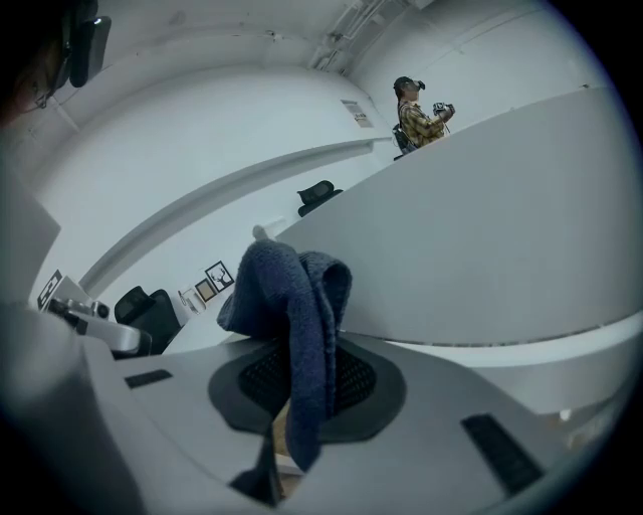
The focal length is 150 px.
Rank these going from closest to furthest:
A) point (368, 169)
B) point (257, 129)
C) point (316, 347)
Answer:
point (316, 347) → point (257, 129) → point (368, 169)

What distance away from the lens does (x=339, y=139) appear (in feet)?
4.789

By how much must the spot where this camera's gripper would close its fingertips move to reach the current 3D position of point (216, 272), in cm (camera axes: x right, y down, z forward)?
(-74.2, 7.2, 92.9)

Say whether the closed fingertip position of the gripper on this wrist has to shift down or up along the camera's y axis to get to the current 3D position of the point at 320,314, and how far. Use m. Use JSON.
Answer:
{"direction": "up", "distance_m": 0.027}

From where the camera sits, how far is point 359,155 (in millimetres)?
1757

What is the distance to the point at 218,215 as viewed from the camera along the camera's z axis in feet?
3.532

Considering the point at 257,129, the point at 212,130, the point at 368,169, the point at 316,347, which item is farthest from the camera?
the point at 368,169

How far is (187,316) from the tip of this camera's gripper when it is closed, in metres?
1.278

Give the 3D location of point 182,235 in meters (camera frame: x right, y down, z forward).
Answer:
(-1.019, -0.152, 0.943)

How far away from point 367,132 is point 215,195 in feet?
6.750

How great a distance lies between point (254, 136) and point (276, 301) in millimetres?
1536

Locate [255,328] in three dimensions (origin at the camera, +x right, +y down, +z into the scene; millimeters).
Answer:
(-32, 39, 73)

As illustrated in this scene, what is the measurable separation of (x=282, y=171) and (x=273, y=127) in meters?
0.443

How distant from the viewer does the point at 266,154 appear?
1.105 meters

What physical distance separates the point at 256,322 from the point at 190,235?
1.306 meters

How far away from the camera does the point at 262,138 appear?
109.4 centimetres

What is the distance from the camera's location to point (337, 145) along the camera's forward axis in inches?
58.60

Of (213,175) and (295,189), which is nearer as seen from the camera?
(213,175)

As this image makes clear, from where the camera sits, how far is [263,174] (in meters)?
1.240

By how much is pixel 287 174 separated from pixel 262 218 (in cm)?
50.7

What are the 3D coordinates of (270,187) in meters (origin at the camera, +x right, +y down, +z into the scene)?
(-0.397, -0.609, 1.264)

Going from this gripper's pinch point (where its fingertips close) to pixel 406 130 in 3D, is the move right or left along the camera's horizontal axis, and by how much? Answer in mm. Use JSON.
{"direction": "right", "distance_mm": 765}

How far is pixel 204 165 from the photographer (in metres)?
0.888

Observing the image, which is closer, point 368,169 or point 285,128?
point 285,128

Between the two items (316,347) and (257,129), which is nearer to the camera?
(316,347)

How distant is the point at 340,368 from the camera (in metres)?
0.066
